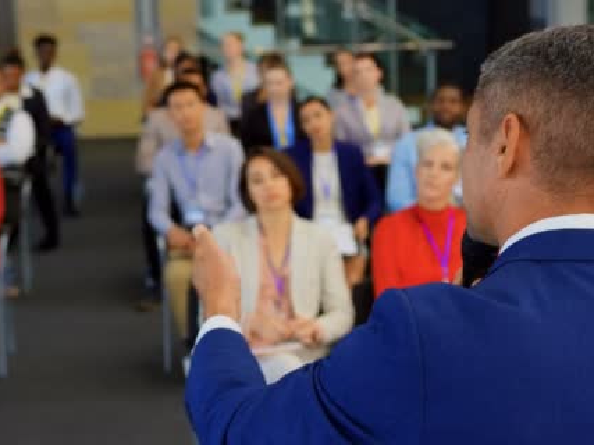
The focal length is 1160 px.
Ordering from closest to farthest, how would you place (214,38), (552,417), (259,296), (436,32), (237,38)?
1. (552,417)
2. (259,296)
3. (237,38)
4. (214,38)
5. (436,32)

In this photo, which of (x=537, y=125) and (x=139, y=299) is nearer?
(x=537, y=125)

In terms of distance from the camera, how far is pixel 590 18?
53.0 feet

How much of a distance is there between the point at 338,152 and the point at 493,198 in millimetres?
4944

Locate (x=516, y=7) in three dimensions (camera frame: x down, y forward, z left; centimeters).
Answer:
(-306, 1646, -312)

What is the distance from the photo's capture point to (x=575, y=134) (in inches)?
42.8

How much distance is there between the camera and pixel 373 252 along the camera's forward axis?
4263mm

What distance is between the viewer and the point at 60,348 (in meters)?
5.88

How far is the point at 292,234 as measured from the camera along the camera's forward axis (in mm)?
4434

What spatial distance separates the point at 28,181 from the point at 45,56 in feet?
11.2

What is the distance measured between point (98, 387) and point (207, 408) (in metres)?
4.19

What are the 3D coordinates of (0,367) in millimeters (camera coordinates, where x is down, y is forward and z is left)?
(687, 5489, 1399)

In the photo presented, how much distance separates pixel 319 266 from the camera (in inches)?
172

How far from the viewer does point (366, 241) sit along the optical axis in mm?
5845

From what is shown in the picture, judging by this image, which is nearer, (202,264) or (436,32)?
(202,264)

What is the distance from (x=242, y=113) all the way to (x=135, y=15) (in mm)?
6390

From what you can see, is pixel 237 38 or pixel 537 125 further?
pixel 237 38

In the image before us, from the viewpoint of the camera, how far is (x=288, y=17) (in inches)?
500

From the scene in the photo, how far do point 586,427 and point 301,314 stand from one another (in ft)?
10.8

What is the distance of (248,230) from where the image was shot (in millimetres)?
4424

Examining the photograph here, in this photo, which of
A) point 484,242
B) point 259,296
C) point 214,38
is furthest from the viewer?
point 214,38

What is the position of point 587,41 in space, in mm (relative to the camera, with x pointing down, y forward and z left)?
(-175, 1115, -280)

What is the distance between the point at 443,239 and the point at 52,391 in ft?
6.59
